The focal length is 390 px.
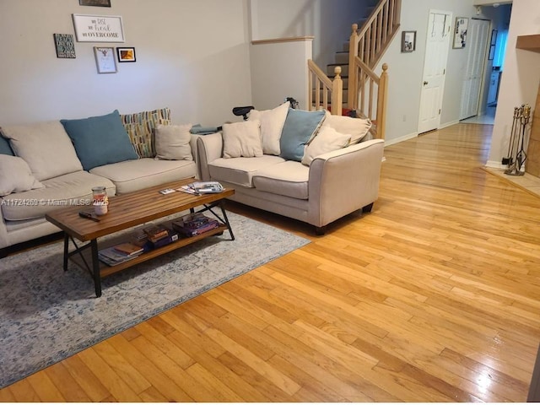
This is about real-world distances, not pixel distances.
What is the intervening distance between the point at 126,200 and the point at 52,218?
0.47 meters

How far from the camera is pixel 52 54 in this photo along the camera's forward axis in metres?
3.68

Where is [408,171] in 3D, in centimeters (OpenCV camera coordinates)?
(172, -38, 489)

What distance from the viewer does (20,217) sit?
2.87 meters

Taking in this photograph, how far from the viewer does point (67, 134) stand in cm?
358

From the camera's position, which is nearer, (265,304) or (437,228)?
(265,304)

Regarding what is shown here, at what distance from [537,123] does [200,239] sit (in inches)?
154

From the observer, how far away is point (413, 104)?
21.9 feet

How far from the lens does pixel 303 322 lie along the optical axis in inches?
82.8

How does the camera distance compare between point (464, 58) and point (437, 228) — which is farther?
point (464, 58)

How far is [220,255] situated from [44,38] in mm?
2647

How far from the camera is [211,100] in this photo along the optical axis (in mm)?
5086

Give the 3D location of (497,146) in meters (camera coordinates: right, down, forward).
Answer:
(2.76, -0.68, 4.79)

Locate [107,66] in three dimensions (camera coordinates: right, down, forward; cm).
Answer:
(-167, -140, 405)

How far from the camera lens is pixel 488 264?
264 cm

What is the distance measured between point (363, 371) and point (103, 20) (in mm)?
3946

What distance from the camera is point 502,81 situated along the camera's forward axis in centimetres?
459

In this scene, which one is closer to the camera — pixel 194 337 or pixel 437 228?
pixel 194 337

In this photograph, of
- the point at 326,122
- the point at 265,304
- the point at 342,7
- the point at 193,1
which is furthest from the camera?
the point at 342,7

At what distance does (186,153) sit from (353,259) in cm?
202

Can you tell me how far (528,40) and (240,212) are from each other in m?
3.53

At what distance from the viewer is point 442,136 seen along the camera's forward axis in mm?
6973

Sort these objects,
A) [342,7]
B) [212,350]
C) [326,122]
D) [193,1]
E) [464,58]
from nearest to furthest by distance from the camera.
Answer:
[212,350], [326,122], [193,1], [342,7], [464,58]
